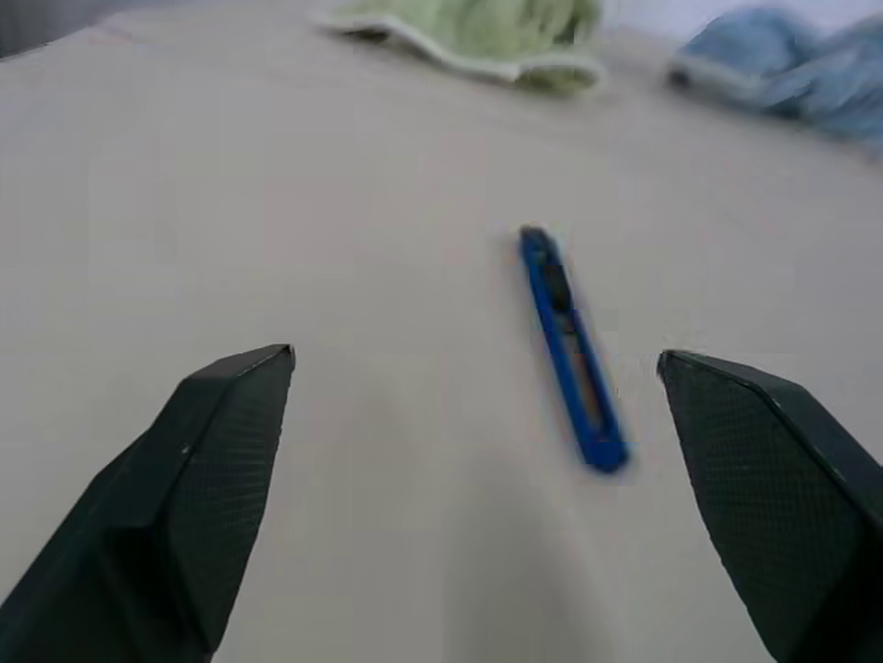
Q: For my lab report, what is the width of the cutter? Tell me briefly.
A: 17 mm wide.
